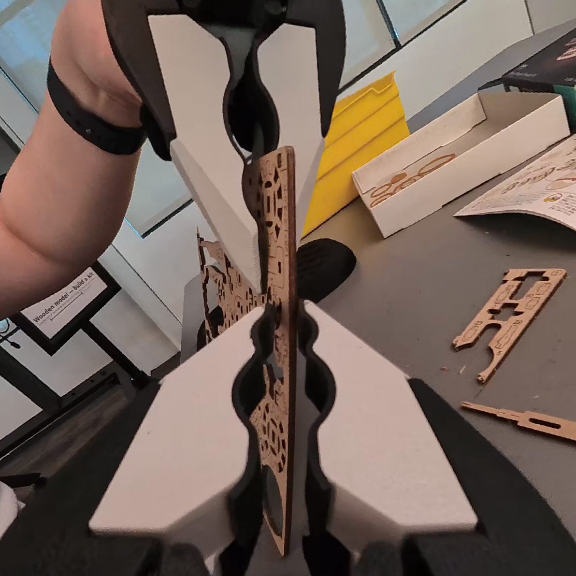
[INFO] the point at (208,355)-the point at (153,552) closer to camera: The point at (153,552).
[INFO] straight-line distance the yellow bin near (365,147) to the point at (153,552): 54.2 centimeters.
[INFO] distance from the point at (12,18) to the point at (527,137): 314.3 centimeters.
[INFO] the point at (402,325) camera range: 25.4 centimeters.
